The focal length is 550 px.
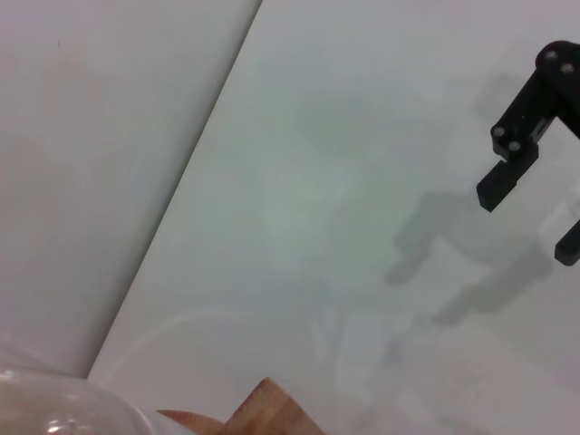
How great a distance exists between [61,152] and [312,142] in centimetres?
17.9

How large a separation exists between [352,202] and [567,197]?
5.36 inches

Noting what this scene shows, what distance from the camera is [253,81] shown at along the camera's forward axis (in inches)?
18.44

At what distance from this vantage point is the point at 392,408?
0.315 meters

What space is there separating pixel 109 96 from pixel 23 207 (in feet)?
0.313

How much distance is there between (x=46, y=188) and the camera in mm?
334

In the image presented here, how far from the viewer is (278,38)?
19.19 inches

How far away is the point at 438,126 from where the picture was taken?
0.403 meters

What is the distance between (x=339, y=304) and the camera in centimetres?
35.3

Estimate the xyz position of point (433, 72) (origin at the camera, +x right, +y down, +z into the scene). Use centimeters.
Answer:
(11.5, -11.3, 42.8)

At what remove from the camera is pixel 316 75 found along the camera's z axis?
0.455 m

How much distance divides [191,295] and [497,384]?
0.200 m

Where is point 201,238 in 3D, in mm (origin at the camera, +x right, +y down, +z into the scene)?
(-60, 14, 402)

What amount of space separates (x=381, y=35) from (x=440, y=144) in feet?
0.402

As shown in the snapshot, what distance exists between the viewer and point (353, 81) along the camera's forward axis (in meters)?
0.442

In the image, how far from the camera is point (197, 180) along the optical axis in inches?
16.91

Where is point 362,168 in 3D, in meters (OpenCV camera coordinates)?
(0.057, -0.038, 0.400)

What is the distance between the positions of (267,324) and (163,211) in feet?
0.438

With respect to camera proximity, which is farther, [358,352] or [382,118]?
[382,118]

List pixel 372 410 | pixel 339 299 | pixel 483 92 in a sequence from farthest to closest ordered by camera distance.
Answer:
pixel 483 92, pixel 339 299, pixel 372 410

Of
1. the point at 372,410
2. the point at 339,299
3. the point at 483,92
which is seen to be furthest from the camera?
the point at 483,92

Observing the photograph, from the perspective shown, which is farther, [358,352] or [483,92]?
[483,92]

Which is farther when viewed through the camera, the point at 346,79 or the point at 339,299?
the point at 346,79
